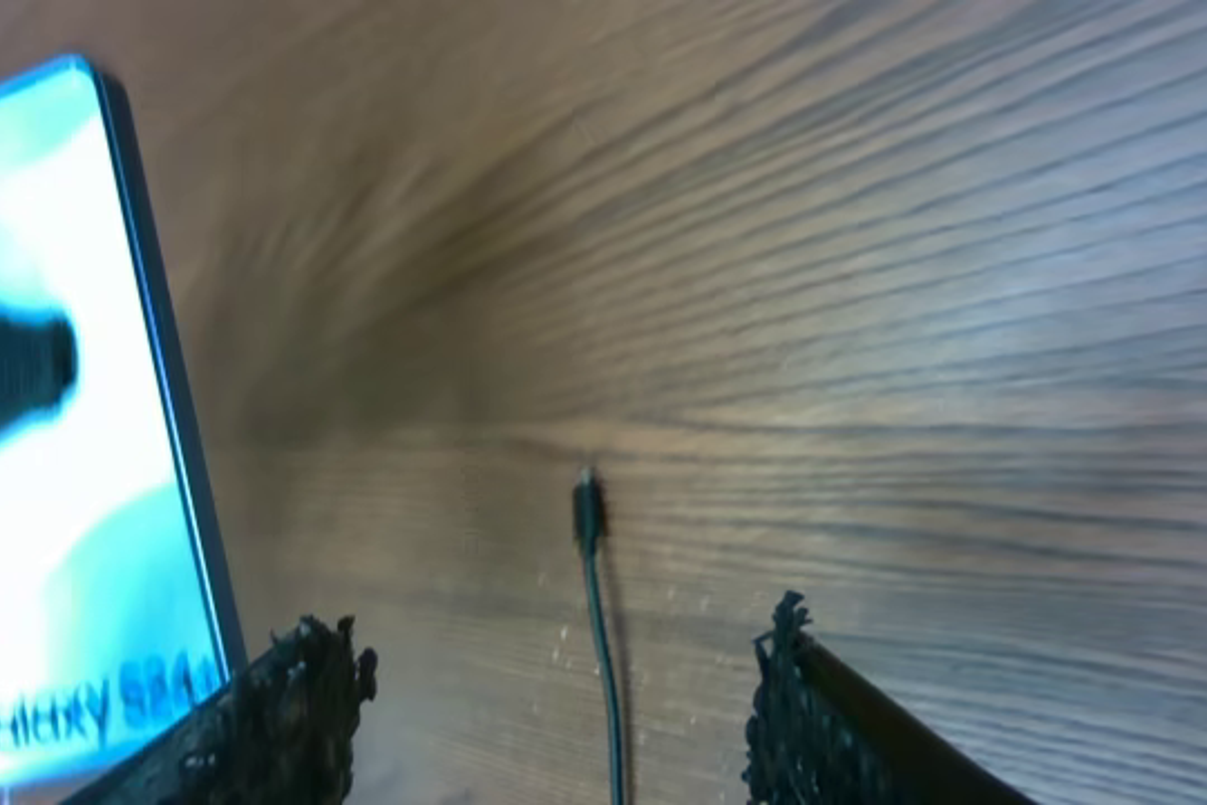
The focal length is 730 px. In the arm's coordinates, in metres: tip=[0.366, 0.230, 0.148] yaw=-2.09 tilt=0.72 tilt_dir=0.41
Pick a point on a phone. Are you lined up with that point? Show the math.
Phone: pixel (72, 557)
Going straight down, the gripper lands at: (861, 504)
Offset right in the picture ≈ -0.121 m
Offset up in the picture ≈ -0.001 m
Picture right, in the arm's axes = (cos(yaw), sin(yaw)) = (cos(-2.09), sin(-2.09)) = (-0.496, -0.868)
Picture up, in the arm's axes = (-sin(yaw), cos(yaw)) = (0.868, -0.496)
Move = offset right * picture right + offset up * picture up = -0.121 * (-0.496, -0.868) + (-0.001) * (0.868, -0.496) = (0.059, 0.106) m
New position = tip + move = (0.366, 0.230) + (0.059, 0.106) = (0.425, 0.336) m
Length of the move = sqrt(0.059^2 + 0.106^2) = 0.121 m
Lined up (within 0.02 m)? 0.121 >= 0.02, so no
